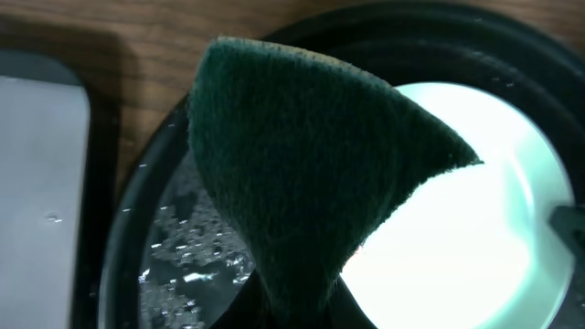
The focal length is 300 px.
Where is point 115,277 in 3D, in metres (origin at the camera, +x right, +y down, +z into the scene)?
(-0.097, 0.061, 0.159)

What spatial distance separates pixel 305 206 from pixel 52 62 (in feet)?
0.509

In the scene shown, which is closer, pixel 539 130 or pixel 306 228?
pixel 306 228

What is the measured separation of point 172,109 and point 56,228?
0.309 feet

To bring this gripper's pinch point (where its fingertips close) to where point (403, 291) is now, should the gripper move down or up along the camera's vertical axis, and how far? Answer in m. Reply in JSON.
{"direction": "down", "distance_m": 0.049}

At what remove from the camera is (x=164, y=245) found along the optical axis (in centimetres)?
17.4

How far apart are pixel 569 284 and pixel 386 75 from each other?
0.597 ft

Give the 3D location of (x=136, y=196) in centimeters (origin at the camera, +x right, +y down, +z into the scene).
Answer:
(-8.7, 1.7, 16.2)

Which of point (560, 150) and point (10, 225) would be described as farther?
point (560, 150)

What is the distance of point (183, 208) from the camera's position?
0.174 m

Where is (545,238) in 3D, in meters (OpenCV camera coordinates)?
(0.165, 0.048, 0.194)

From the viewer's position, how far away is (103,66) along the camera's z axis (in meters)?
0.169

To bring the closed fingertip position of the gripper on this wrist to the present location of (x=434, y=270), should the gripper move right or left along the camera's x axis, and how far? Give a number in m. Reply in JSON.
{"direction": "right", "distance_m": 0.091}

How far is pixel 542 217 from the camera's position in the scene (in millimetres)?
194

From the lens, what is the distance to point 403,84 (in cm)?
18.3

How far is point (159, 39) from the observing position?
0.171 meters

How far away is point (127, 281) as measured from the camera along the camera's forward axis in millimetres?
165

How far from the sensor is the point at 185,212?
0.573 feet

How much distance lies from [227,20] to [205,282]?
15.7 centimetres

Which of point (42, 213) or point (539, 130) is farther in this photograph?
point (539, 130)

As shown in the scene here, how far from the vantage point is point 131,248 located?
0.164 meters

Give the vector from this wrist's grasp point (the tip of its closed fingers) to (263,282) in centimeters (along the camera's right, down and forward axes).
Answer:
(-0.6, -0.7, -2.8)

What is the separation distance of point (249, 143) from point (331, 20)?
130 millimetres

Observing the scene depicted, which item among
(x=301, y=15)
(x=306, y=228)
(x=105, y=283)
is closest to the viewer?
(x=306, y=228)

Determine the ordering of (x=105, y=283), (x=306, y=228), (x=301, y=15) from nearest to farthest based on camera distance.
1. (x=306, y=228)
2. (x=105, y=283)
3. (x=301, y=15)

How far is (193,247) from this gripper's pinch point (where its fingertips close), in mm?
102

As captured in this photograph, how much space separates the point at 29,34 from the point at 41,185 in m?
0.085
